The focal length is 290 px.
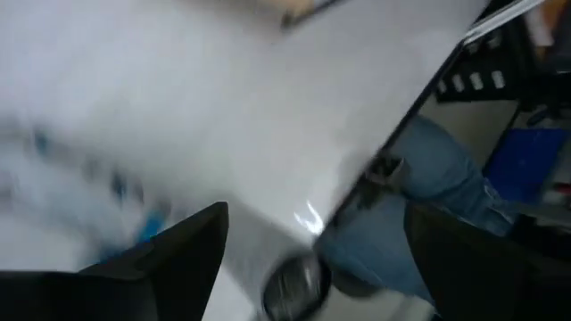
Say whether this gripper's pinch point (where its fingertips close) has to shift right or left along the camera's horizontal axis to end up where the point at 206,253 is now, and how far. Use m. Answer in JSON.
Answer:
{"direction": "left", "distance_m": 0.034}

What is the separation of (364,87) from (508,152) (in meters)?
1.274

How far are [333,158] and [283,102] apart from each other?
10.7 centimetres

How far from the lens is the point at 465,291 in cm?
7.5

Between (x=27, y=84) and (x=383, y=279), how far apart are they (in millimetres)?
580

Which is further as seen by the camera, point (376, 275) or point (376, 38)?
point (376, 275)

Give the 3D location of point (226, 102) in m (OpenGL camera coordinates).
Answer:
(-0.067, 0.066, -0.311)

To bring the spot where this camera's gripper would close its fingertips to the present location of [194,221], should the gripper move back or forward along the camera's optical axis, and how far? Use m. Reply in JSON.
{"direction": "back", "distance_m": 0.024}

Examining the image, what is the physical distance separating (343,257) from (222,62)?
38.5 centimetres

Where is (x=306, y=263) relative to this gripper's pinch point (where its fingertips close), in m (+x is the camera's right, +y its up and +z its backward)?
(0.003, -0.049, -0.089)

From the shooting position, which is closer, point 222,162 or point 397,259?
point 222,162

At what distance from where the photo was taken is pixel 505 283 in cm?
6.3

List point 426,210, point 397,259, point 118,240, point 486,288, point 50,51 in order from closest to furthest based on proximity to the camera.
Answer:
point 486,288, point 426,210, point 50,51, point 118,240, point 397,259

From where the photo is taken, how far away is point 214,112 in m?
0.306

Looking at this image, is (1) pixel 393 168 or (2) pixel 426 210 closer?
(2) pixel 426 210

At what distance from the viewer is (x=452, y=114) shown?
1.166m

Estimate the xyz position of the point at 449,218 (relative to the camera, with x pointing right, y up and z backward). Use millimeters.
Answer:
(49, -17, -88)

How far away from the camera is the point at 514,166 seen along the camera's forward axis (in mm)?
1253

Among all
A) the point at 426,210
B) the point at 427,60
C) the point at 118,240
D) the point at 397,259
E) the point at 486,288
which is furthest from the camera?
the point at 397,259

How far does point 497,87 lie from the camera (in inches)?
26.35

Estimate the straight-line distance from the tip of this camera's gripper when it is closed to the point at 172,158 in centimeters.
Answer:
22.2

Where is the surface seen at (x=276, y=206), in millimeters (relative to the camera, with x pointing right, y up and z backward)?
(-15, -53, -360)

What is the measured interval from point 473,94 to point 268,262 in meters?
0.754

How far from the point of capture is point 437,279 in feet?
0.282

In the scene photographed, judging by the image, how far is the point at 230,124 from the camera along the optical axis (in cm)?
31.6

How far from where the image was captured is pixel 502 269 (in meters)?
0.063

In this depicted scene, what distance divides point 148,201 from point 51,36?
16.0cm
